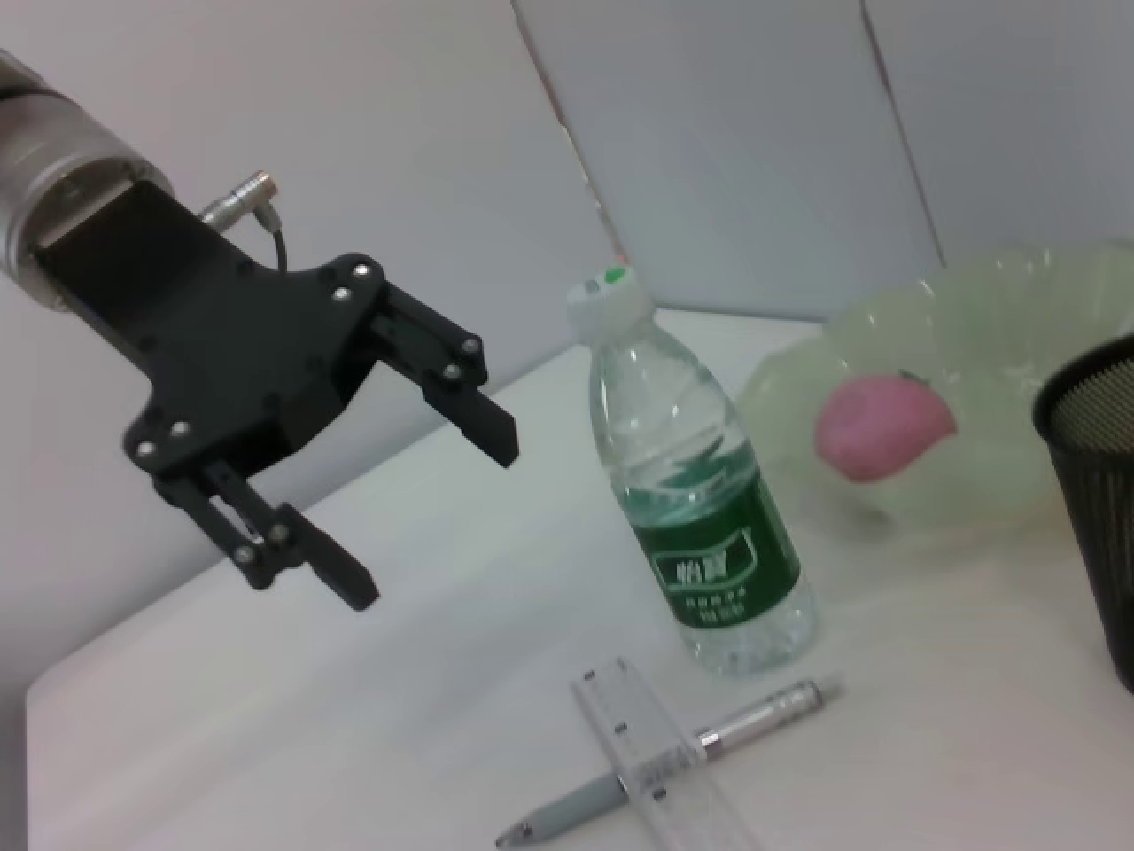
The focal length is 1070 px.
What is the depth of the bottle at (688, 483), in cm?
45.1
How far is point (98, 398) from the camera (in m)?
0.83
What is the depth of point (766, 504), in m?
0.44
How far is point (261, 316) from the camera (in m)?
0.36
